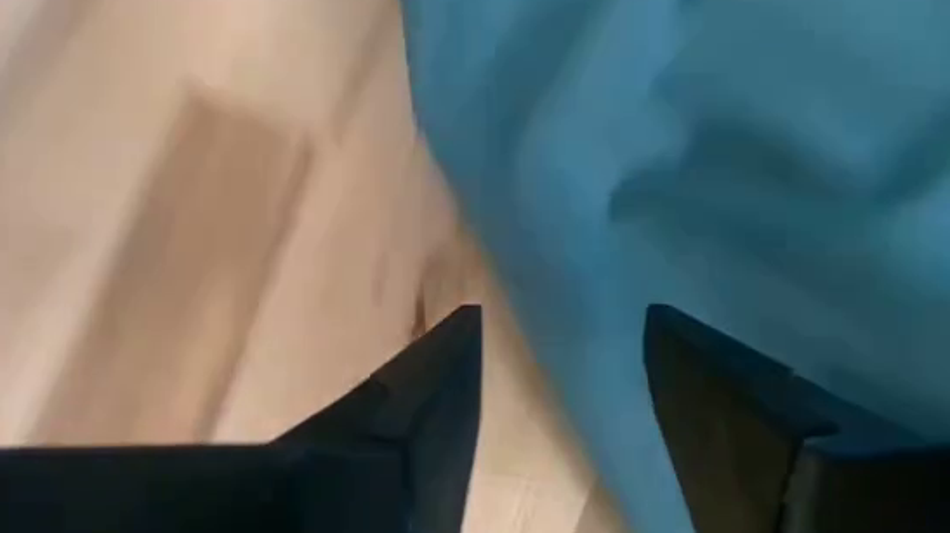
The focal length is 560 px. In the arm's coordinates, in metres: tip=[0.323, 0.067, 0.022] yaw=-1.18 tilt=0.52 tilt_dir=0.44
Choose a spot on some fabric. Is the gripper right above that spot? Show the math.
Fabric: pixel (738, 101)
Where the gripper would land: (564, 326)
Gap right in the image ≈ 0.047 m
Gap up in the image ≈ 0.059 m
Image right, in the arm's axes = (cos(yaw), sin(yaw)) = (cos(-1.18), sin(-1.18)) = (0.381, -0.925)
Image up, in the arm's axes = (-sin(yaw), cos(yaw)) = (0.925, 0.381)
Move = gap right × image right + gap up × image up = 0.047 × (0.381, -0.925) + 0.059 × (0.925, 0.381) = (0.072, -0.021) m
Target = tip + move = (0.323, 0.067) + (0.072, -0.021) = (0.395, 0.046) m
Distance to move = √(0.072² + (-0.021)²) = 0.075 m
Lined up (within 0.02 m)? 0.075 ≥ 0.02, so no
